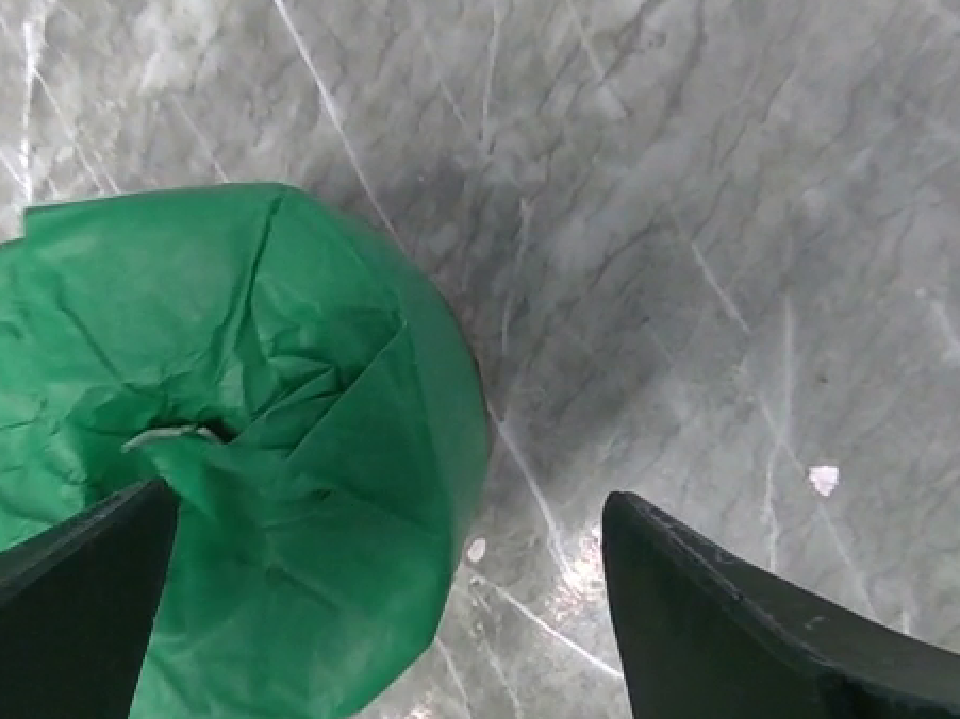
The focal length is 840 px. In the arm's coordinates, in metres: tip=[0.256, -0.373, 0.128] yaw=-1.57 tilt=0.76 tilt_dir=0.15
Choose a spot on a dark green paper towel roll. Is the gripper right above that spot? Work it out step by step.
Dark green paper towel roll: pixel (233, 343)
Spot straight below the gripper: (383, 506)
Offset right in the image: about -0.027 m
Offset up in the image: about 0.028 m
Image right, in the arm's axes = (cos(yaw), sin(yaw)) = (cos(-1.57), sin(-1.57)) = (0.001, -1.000)
Image up, in the arm's axes = (-sin(yaw), cos(yaw)) = (1.000, 0.001)
Move = offset right * image right + offset up * image up = -0.027 * (0.001, -1.000) + 0.028 * (1.000, 0.001) = (0.028, 0.027) m
Target = tip + move = (0.256, -0.373) + (0.028, 0.027) = (0.284, -0.346) m
Length of the move = sqrt(0.028^2 + 0.027^2) = 0.039 m
Lined up (within 0.02 m)? 0.039 >= 0.02, so no
